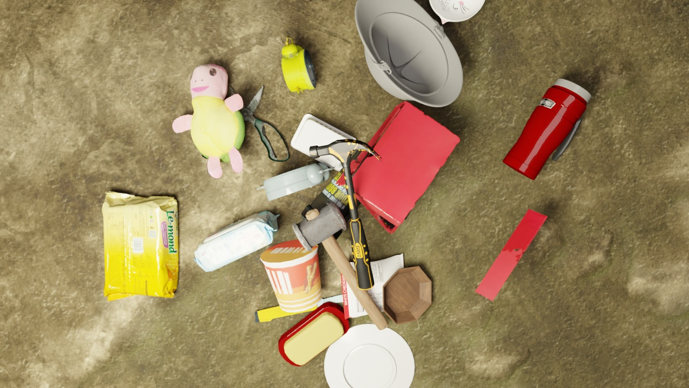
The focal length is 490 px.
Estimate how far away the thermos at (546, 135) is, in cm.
102.3
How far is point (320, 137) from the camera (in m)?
1.03
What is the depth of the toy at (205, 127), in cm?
102.2
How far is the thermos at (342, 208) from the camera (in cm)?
104.7
